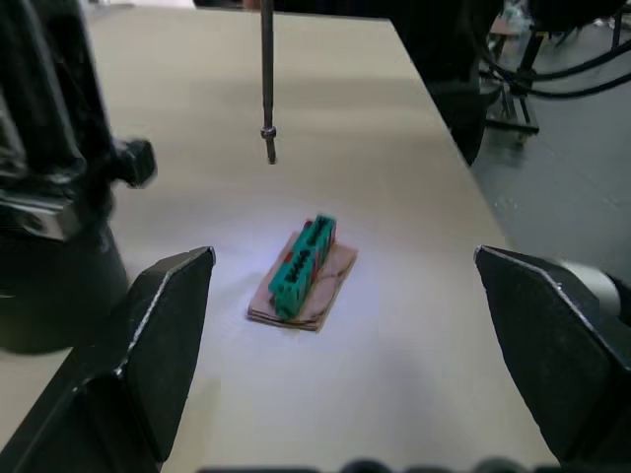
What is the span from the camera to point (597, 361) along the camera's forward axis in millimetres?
60

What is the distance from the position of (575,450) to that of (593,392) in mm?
12

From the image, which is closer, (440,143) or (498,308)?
(498,308)

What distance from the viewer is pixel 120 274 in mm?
139

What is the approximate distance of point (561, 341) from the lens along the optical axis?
68 mm

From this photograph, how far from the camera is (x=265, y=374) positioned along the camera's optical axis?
127 millimetres

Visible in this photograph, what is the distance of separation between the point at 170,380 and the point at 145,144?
71 millimetres

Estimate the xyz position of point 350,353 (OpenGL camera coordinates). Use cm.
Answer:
(1.2, -4.1, -13.3)

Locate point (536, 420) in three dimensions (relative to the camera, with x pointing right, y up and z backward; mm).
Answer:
(44, -37, -75)

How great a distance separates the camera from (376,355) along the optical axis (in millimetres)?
133

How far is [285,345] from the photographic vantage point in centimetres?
13.6

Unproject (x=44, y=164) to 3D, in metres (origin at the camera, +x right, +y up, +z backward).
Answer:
(-0.063, 0.016, -0.090)

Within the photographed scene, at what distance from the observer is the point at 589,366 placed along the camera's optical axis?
0.062 metres

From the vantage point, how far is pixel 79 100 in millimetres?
92

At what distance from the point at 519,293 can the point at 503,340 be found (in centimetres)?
1.4

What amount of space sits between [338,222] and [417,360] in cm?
8.0

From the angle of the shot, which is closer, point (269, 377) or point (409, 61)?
point (269, 377)

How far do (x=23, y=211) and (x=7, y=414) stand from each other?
0.068 metres

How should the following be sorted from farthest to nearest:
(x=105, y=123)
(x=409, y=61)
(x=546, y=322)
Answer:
(x=409, y=61)
(x=105, y=123)
(x=546, y=322)

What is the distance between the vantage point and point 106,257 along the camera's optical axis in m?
0.127

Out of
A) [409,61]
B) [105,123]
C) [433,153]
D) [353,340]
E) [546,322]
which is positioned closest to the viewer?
[546,322]

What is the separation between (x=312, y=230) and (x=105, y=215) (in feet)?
0.253

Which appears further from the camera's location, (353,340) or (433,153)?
(433,153)
